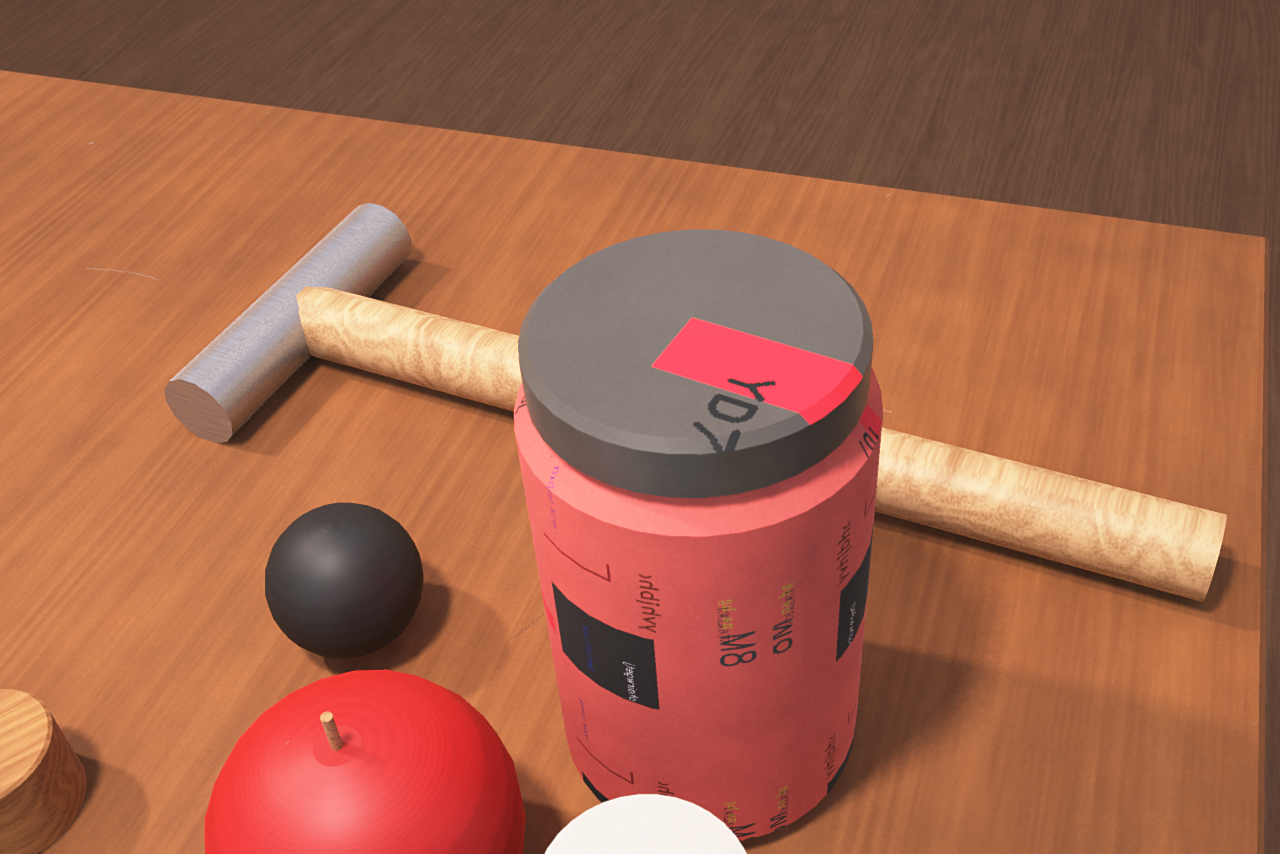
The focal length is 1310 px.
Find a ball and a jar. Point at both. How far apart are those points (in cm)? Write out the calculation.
Ball: at (343, 580), depth ~ 34.1 cm
Jar: at (703, 516), depth ~ 24.0 cm
Offset across the image ~ 9.2 cm
Depth offset = 34.1 - 24.0 = 10.1 cm
Straight-line distance = sqrt(offset across the image**2 + depth offset**2) = sqrt(9.2**2 + 10.1**2) = 13.7 cm
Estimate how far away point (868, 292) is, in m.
0.479
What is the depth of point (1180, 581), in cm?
35.4
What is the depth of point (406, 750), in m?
0.271
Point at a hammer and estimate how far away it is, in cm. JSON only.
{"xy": [491, 376], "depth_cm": 42.6}
